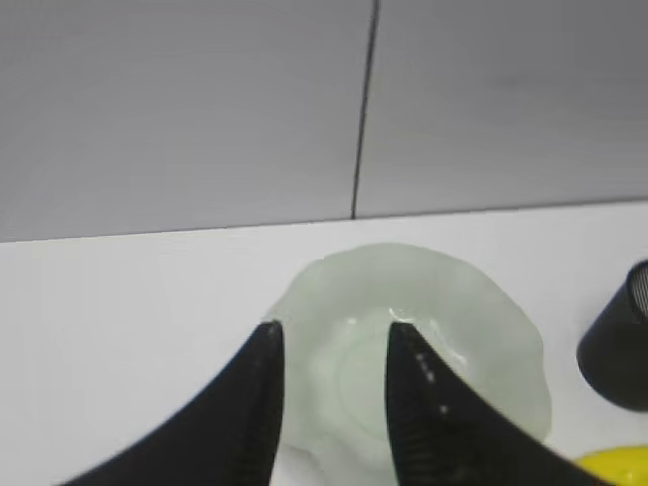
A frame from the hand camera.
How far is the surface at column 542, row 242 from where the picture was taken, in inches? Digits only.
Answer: 20.3
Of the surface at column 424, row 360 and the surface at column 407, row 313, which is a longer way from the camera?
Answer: surface at column 407, row 313
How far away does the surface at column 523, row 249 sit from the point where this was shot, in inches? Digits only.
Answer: 20.0
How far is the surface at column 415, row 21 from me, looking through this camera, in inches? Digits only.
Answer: 15.5
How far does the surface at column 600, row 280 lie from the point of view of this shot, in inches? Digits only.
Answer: 19.0
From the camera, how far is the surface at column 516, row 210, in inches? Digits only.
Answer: 21.7
